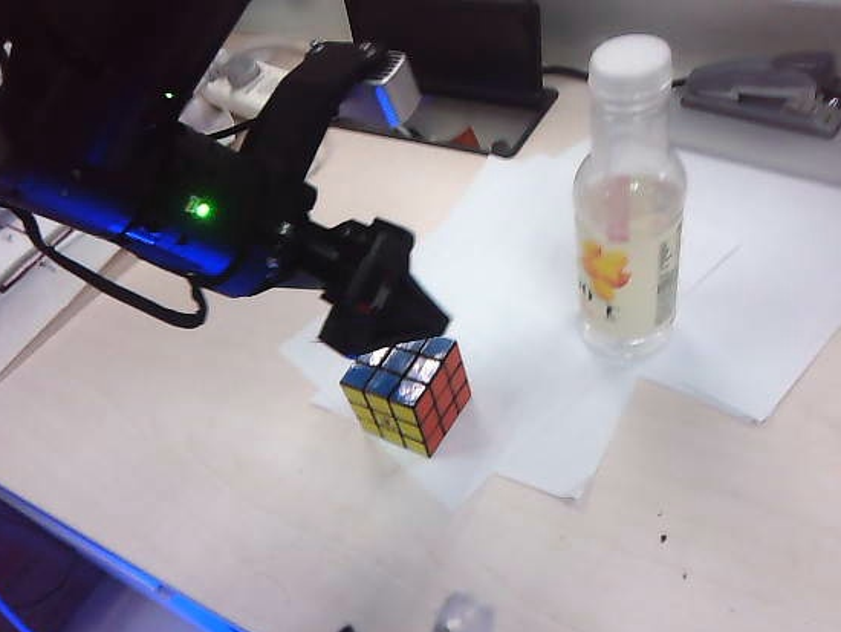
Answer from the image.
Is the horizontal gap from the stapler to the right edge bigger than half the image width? No
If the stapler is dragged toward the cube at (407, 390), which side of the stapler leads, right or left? Left
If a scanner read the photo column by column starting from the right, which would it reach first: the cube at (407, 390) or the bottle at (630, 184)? The bottle
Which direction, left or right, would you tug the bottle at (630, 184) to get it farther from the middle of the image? Right
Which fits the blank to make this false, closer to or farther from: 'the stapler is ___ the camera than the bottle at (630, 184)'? Closer to
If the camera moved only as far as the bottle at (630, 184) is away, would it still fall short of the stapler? Yes
